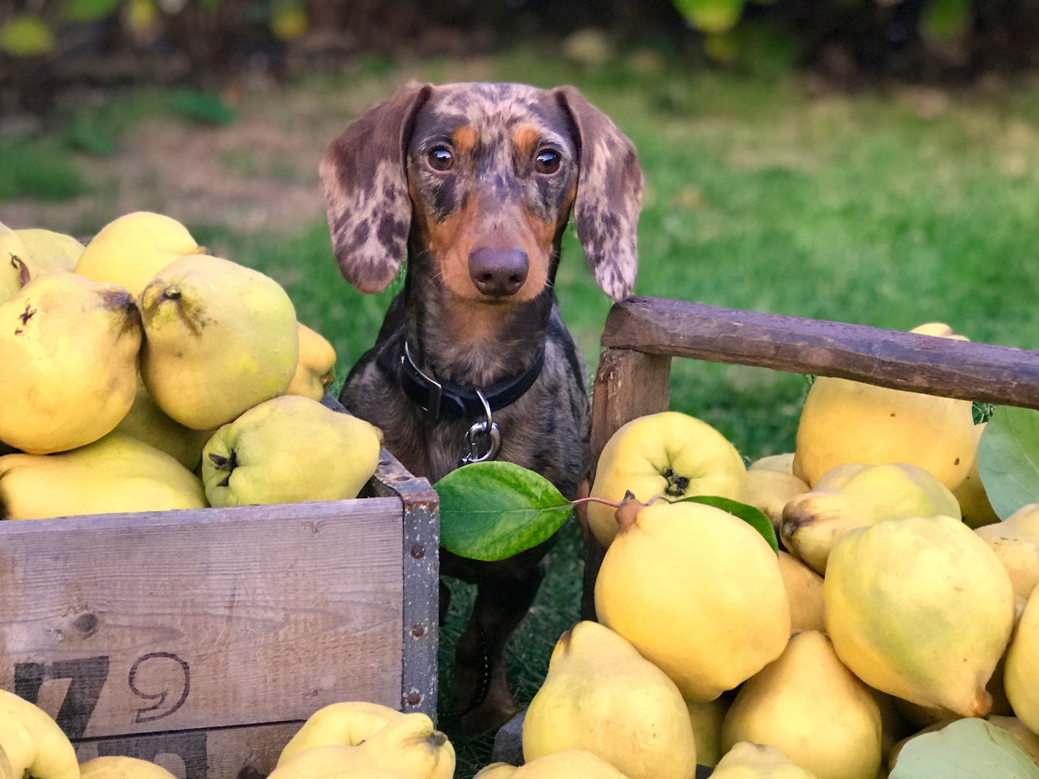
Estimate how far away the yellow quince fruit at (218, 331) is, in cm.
97.5
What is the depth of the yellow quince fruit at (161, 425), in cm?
102.7
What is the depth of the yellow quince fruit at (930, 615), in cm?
93.0
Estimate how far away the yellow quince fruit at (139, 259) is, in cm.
106.2
